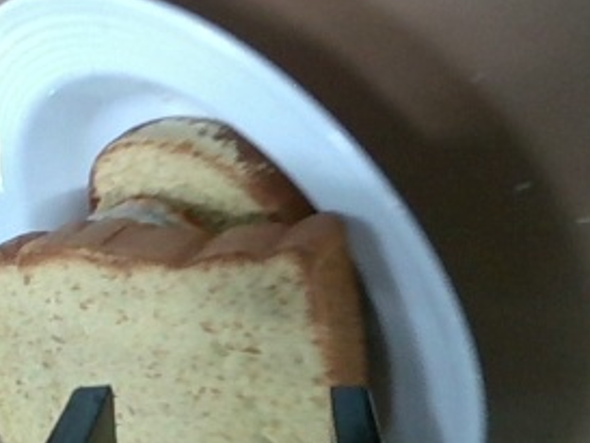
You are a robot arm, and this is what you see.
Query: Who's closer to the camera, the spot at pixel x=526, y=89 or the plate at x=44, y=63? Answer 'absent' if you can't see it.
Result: The spot at pixel x=526, y=89.
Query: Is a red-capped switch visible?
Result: No.
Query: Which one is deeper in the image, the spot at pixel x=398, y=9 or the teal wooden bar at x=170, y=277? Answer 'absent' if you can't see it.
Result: absent
